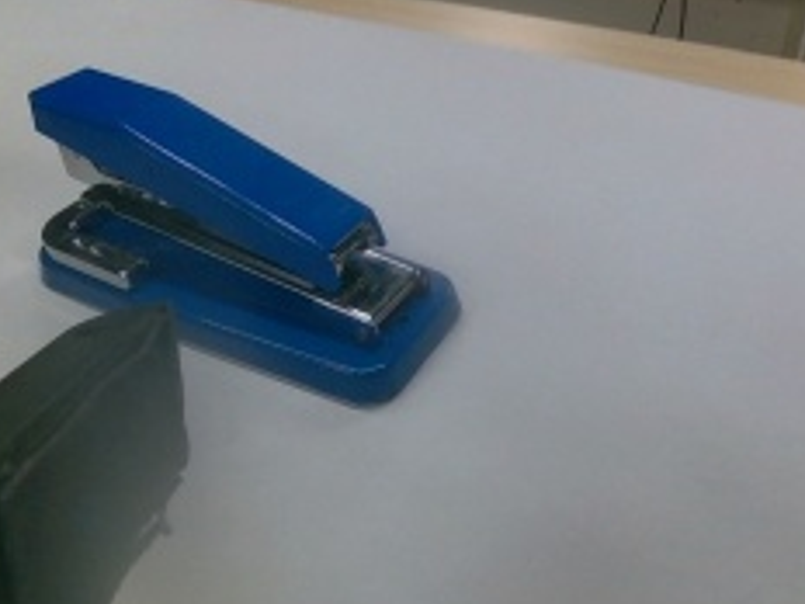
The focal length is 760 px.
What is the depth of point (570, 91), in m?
0.337
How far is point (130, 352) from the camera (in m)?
0.078
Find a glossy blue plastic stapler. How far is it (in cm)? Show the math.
Position in the image: (209, 230)
Edges: (191, 339), (266, 148)
Apparent size = √((266 − 191)² + (339 − 148)²) = 205 px
True size ≈ 5.8 cm
Distance from the camera = focal length × true size / apparent size = 760 × 5.8 / 205 = 21.5 cm
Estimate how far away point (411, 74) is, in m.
0.355
